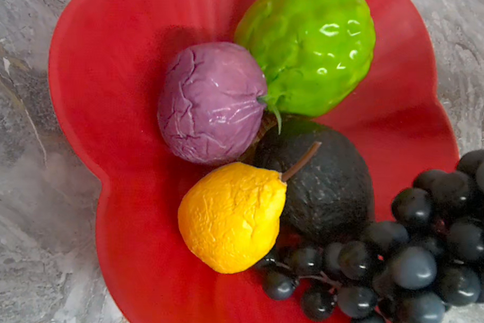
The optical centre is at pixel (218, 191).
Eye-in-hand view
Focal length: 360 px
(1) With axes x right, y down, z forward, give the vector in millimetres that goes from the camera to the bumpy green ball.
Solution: 48, -79, 178
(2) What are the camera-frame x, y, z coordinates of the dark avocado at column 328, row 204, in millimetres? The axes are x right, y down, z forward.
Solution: 62, 0, 189
